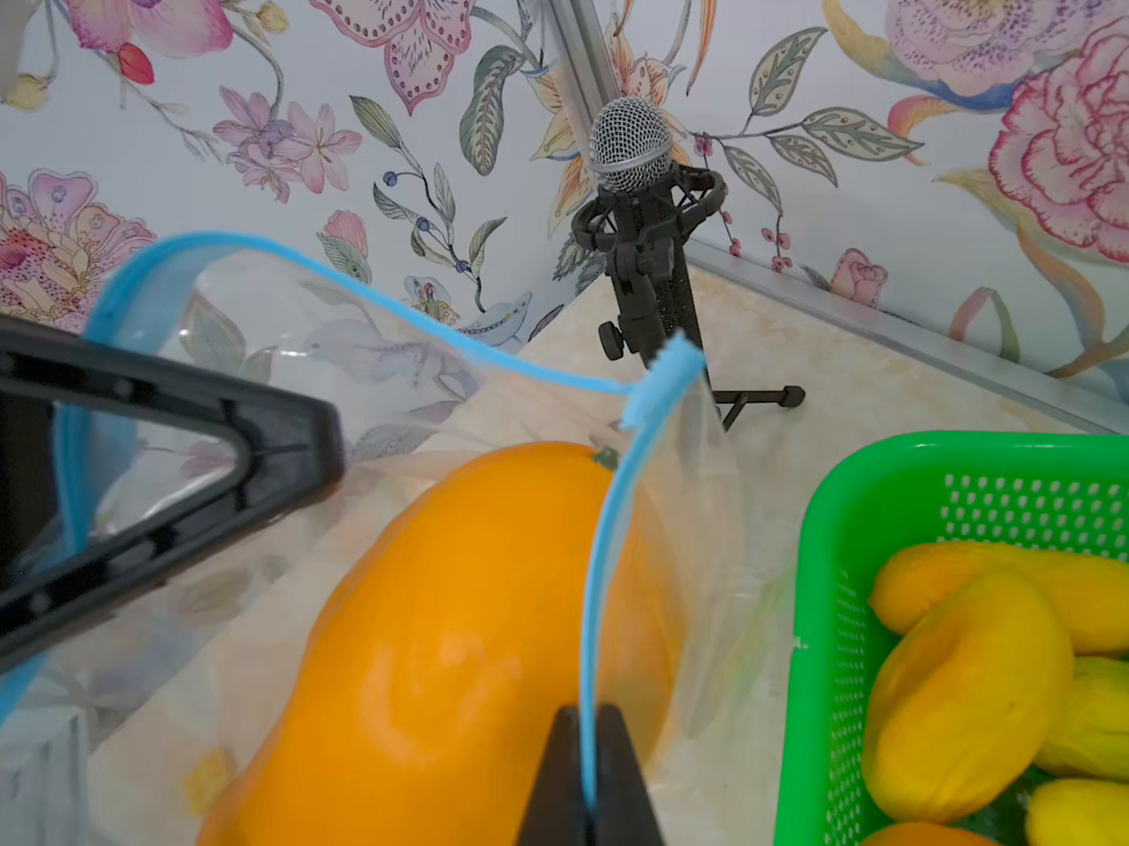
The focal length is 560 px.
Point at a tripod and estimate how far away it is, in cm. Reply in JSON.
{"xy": [646, 268], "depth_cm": 28.7}
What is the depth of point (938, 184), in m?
0.368
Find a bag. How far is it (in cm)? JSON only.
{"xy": [94, 747], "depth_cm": 50.1}
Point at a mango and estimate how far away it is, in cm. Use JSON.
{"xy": [967, 695], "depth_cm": 23.1}
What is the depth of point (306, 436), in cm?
9.8
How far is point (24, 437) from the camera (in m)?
0.100
